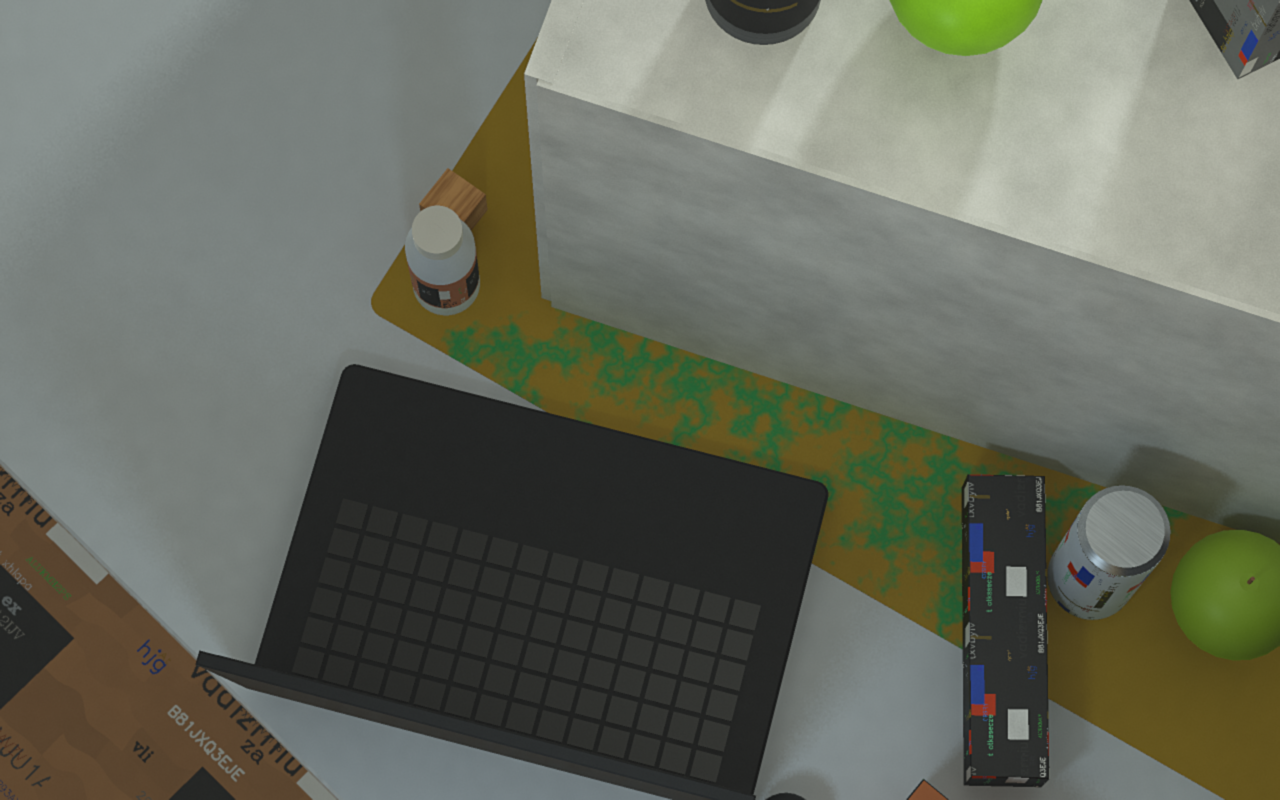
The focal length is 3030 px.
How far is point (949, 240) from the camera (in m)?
1.55
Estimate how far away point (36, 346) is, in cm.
188.7
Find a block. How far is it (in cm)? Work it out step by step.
Pixel: (457, 198)
Opposite edges: (432, 188), (478, 220)
Apparent size = √((478 − 432)² + (220 − 188)²) = 56 px
Real size ≈ 3.5 cm
Depth = focal length × real size ÷ apparent size = 3030 × 3.5 ÷ 56 = 189.4 cm
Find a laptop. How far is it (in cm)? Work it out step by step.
Pixel: (540, 589)
Opposite edges: (296, 526), (789, 651)
Apparent size = √((789 − 296)² + (651 − 526)²) = 509 px
Real size ≈ 30.9 cm
Depth = focal length × real size ÷ apparent size = 3030 × 30.9 ÷ 509 = 183.9 cm
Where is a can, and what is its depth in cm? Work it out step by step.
Pixel: (1108, 552)
Opposite edges: (1070, 528), (1145, 578)
Apparent size = √((1145 − 1070)² + (578 − 528)²) = 90 px
Real size ≈ 5.1 cm
Depth = focal length × real size ÷ apparent size = 3030 × 5.1 ÷ 90 = 171.7 cm
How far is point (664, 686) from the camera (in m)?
1.82
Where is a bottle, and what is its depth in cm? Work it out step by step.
Pixel: (442, 261)
Opposite edges: (408, 265), (476, 254)
Apparent size = √((476 − 408)² + (265 − 254)²) = 69 px
Real size ≈ 4.1 cm
Depth = focal length × real size ÷ apparent size = 3030 × 4.1 ÷ 69 = 180.0 cm
